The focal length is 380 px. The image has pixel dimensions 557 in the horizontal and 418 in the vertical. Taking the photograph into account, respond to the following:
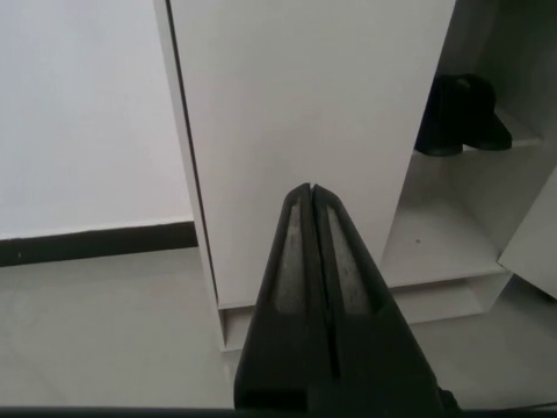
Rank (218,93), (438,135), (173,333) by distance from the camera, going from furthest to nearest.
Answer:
(173,333), (438,135), (218,93)

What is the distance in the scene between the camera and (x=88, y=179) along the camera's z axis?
683 millimetres

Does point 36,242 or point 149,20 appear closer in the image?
point 149,20

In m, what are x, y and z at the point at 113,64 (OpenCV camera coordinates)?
(-0.244, -0.213, 0.563)

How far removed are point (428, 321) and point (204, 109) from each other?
59.5 centimetres

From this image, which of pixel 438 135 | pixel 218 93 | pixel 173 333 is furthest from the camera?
pixel 173 333

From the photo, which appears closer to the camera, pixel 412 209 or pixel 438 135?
pixel 438 135

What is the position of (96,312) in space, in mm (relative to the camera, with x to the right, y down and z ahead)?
(-339, 194, 707)

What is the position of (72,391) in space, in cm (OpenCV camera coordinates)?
(-33.4, 29.6, 61.1)

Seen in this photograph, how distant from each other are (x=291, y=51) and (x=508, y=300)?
705 millimetres

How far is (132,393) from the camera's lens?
2.005 ft

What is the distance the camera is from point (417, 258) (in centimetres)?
64.8

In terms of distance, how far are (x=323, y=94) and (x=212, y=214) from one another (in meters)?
0.168

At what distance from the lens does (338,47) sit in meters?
0.322

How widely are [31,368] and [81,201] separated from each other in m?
0.297

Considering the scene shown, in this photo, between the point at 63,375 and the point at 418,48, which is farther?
the point at 63,375

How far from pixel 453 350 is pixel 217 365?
0.420 meters

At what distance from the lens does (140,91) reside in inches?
23.47

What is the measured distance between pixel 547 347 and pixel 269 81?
2.351ft

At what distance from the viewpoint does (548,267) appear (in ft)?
1.869

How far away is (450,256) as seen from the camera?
0.653 metres

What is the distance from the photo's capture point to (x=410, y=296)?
28.68 inches

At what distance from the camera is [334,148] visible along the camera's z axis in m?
0.391
